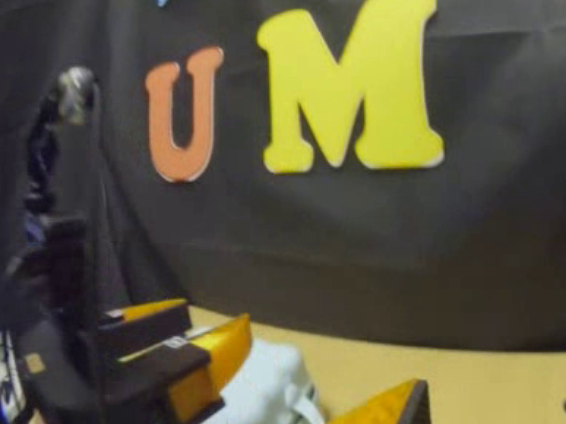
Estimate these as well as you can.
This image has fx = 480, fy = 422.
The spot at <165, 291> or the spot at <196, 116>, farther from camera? the spot at <165, 291>
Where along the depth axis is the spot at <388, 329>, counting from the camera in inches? 34.1 inches
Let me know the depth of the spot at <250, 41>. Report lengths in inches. 35.0 inches
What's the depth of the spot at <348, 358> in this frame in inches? 34.0 inches
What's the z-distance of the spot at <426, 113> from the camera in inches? 27.9 inches
